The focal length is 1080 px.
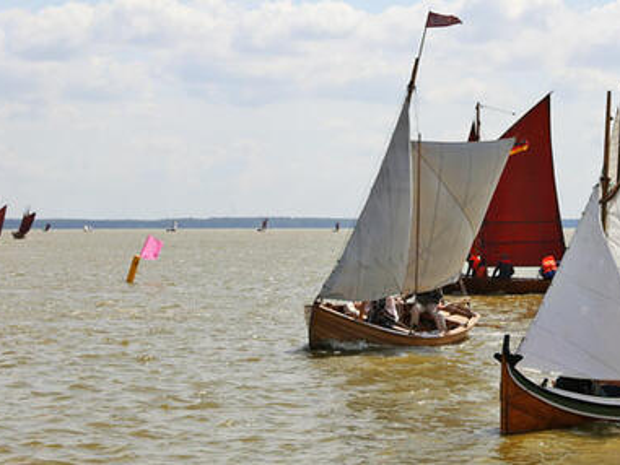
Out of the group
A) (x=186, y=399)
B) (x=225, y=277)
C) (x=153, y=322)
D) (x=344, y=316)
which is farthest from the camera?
(x=225, y=277)

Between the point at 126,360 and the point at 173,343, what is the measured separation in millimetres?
4064

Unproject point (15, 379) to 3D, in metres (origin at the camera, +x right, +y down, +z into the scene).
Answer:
(-7.26, 3.64, 27.10)

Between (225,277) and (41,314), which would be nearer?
(41,314)

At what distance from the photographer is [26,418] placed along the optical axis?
22.2 metres

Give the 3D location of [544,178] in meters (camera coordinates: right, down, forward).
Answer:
(10.73, -2.50, 49.05)

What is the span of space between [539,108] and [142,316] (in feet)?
65.3

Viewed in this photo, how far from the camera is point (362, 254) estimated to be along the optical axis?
31167mm

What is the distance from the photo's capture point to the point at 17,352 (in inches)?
1276

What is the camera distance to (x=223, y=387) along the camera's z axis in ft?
85.5

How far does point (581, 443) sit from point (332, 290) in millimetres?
12690

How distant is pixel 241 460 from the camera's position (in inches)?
739

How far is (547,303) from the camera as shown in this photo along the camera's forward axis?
63.7 ft

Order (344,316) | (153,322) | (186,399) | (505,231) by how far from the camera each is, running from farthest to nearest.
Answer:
(505,231) > (153,322) > (344,316) > (186,399)

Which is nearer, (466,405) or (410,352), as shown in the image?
(466,405)

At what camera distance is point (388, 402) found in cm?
2397

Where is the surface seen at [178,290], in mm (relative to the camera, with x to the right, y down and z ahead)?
(-7455, 3275, 61745)

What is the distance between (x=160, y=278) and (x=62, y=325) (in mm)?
33931

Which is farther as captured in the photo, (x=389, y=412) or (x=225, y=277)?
(x=225, y=277)

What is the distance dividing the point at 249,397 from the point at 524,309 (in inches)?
896

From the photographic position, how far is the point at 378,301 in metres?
32.4

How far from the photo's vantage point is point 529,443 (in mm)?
19384

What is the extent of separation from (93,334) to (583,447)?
22305 mm
